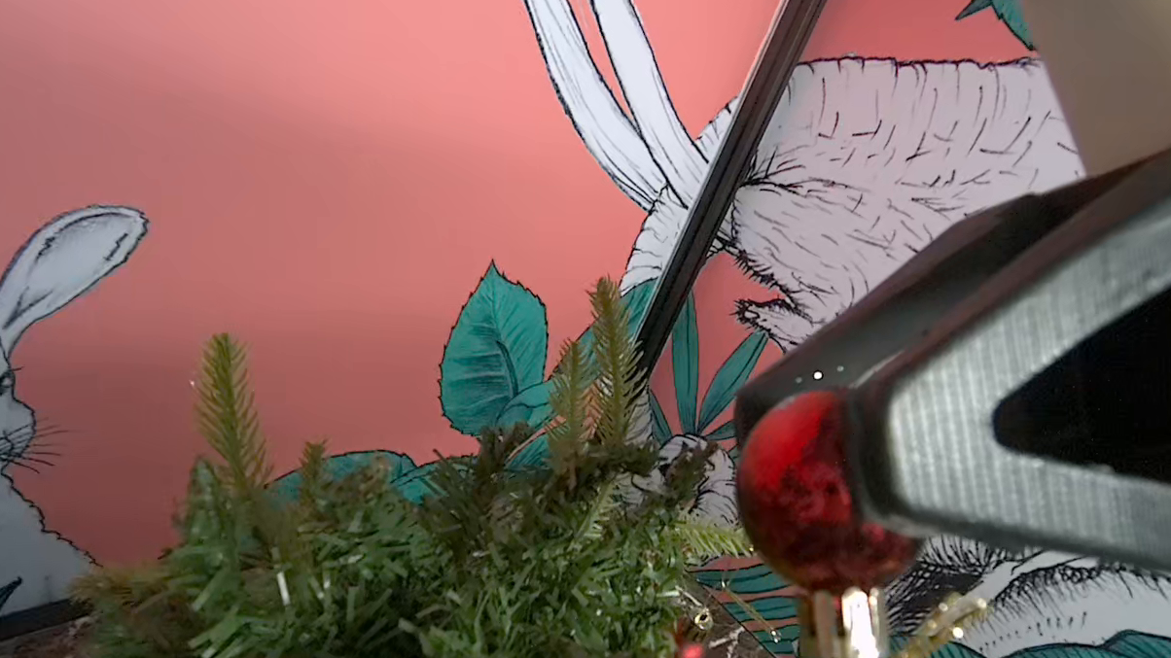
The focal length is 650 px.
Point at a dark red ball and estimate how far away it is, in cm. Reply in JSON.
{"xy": [837, 554], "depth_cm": 8.7}
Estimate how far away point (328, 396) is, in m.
0.599
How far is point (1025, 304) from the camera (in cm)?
7.6
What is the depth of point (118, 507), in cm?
50.3
